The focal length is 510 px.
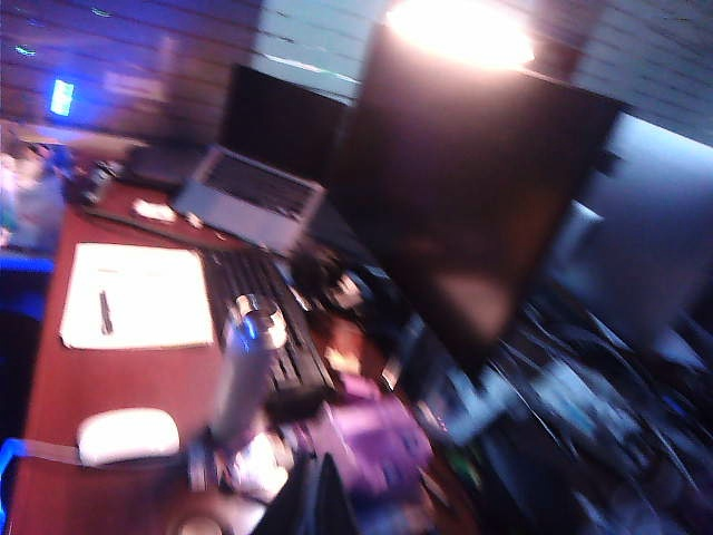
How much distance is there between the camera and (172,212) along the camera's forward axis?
48.21 inches

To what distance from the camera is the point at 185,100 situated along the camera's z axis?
150.1cm

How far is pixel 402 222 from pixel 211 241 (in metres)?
0.481

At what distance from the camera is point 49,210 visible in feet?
4.191

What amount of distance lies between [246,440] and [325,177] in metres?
0.740

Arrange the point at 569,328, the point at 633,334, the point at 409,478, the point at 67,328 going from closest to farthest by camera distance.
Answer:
the point at 409,478, the point at 67,328, the point at 633,334, the point at 569,328

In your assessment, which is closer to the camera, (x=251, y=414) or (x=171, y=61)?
(x=251, y=414)

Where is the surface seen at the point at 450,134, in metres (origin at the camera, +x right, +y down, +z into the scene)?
(0.139, -0.208, 0.802)

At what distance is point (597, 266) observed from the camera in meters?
1.199

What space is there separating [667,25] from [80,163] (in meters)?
2.134

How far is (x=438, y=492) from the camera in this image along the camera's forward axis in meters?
0.713

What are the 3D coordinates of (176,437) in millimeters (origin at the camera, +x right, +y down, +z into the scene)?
(-243, 224, 664)

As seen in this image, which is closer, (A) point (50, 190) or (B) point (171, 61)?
(A) point (50, 190)

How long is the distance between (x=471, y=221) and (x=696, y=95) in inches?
82.60

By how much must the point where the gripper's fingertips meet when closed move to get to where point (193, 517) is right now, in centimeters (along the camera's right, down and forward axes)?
(-18.6, 25.2, 48.9)

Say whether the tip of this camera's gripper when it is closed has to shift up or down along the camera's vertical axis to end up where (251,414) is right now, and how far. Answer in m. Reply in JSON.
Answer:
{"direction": "down", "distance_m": 0.159}

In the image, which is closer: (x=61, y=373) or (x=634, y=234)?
(x=61, y=373)

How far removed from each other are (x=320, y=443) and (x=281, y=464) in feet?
0.190

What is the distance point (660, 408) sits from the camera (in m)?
1.044

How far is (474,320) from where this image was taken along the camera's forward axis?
0.738 m

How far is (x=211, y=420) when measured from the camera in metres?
0.717

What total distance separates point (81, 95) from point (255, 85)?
0.534 metres

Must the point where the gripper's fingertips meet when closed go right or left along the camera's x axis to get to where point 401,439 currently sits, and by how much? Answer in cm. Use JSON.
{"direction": "right", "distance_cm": 6.0}

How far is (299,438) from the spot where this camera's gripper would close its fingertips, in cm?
66.0

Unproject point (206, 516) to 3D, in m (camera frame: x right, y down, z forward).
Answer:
(-0.181, 0.291, 0.591)

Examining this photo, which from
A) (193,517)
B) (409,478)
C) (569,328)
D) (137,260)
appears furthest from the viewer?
(569,328)

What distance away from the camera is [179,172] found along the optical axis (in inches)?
54.61
